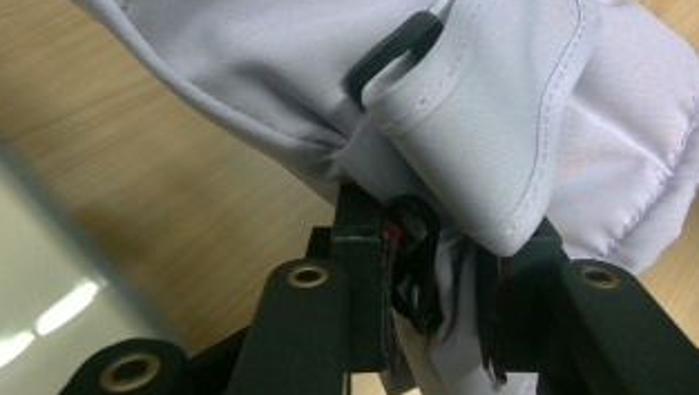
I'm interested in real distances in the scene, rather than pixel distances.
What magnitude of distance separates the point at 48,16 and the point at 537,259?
0.295m

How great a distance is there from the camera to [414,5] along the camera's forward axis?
0.273 feet

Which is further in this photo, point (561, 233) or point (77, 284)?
point (77, 284)

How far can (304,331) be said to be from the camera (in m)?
0.062

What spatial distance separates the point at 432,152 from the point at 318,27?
0.031m

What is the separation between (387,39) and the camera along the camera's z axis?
0.081 meters

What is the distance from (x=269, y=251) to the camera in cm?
23.8

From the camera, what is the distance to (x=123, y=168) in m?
0.243

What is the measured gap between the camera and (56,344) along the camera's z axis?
20.3 centimetres

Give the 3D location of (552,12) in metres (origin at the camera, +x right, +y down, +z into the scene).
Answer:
(0.037, -0.034, 0.086)

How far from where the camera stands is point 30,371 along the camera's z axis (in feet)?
0.648

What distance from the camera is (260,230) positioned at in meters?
0.242

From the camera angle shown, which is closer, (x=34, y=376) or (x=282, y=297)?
(x=282, y=297)

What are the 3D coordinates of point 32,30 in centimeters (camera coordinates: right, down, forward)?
(-16.8, -8.9, 26.5)

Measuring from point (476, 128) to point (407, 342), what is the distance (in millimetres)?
49

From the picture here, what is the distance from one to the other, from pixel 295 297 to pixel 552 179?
4.6cm

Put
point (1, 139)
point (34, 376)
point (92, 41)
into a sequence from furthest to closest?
point (92, 41), point (1, 139), point (34, 376)

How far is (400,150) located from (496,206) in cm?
1.7

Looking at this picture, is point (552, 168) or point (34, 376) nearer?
point (552, 168)

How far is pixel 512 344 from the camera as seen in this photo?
8.1cm

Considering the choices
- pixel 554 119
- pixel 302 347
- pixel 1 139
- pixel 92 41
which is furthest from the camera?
pixel 92 41

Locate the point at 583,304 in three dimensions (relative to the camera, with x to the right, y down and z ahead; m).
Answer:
(0.032, 0.015, 0.065)
